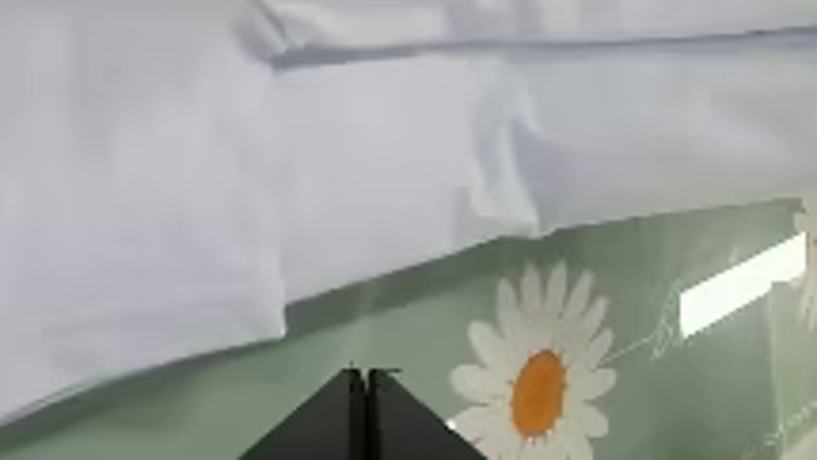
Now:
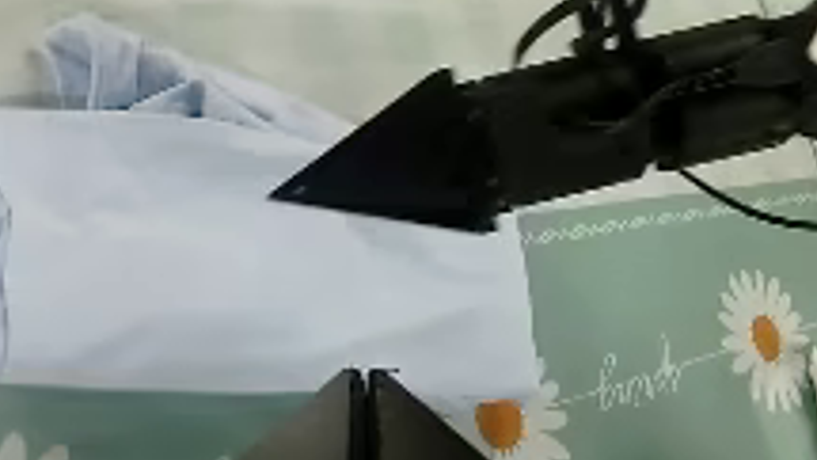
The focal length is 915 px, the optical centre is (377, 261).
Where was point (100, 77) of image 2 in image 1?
out of view
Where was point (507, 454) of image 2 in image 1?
[540, 441]
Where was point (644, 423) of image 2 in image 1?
[692, 368]
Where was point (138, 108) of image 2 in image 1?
out of view
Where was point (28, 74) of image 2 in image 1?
out of view
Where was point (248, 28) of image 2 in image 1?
out of view
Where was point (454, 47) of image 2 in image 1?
out of view
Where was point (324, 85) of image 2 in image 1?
out of view
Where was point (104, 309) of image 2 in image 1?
out of view
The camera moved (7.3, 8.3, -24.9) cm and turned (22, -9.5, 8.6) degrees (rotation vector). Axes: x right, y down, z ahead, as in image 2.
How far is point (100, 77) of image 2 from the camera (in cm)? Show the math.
Match in image 1: out of view, so can't triangulate
Depth by eye ≈ 50.3 cm
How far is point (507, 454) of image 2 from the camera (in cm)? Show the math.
Match in image 1: (540, 441)
Lens distortion: small
Corrected for the turn = (540, 441) rotated by (-22, 9.5, -8.6) degrees = (809, 831)
Shift in y = 831 - 454 = 377 px
Pixels from centre = 831 - 261 = 570 px
Depth = (focal length × move down - pixels from centre × move ahead) / shift = (915 × 8.3 - 570 × (-24.9)) / 377 = (7594.5 - (-14193)) / 377 = 21787.5 / 377 = 57.8 cm
